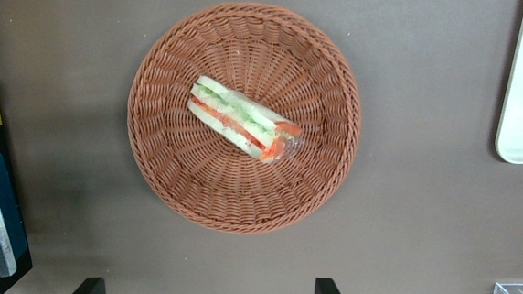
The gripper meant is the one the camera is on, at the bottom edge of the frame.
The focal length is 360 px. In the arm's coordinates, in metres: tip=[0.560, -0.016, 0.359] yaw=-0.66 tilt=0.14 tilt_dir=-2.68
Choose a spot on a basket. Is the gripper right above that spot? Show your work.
Basket: at (154, 165)
Where the gripper would land: (244, 134)
Error right in the picture ≈ -0.121 m
Error up in the picture ≈ -0.035 m
Picture right, in the arm's axes = (cos(yaw), sin(yaw)) = (cos(-0.66), sin(-0.66)) = (0.790, -0.613)
Picture up, in the arm's axes = (-sin(yaw), cos(yaw)) = (0.613, 0.790)
Move = error right × picture right + error up × picture up = -0.121 × (0.790, -0.613) + (-0.035) × (0.613, 0.790) = (-0.117, 0.047) m
Target = tip + move = (0.560, -0.016) + (-0.117, 0.047) = (0.443, 0.031) m
Length of the move = √((-0.117)² + 0.047²) = 0.126 m
Lined up (within 0.02 m)? 0.126 ≥ 0.02, so no
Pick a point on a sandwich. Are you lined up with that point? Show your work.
Sandwich: at (245, 119)
Where the gripper would land: (244, 134)
Error right in the picture ≈ 0.005 m
Error up in the picture ≈ 0.036 m
Picture right, in the arm's axes = (cos(yaw), sin(yaw)) = (cos(-0.66), sin(-0.66)) = (0.790, -0.613)
Picture up, in the arm's axes = (-sin(yaw), cos(yaw)) = (0.613, 0.790)
Move = error right × picture right + error up × picture up = 0.005 × (0.790, -0.613) + 0.036 × (0.613, 0.790) = (0.026, 0.025) m
Target = tip + move = (0.560, -0.016) + (0.026, 0.025) = (0.586, 0.009) m
Length of the move = √(0.026² + 0.025²) = 0.036 m
Lined up (within 0.02 m)? 0.036 ≥ 0.02, so no
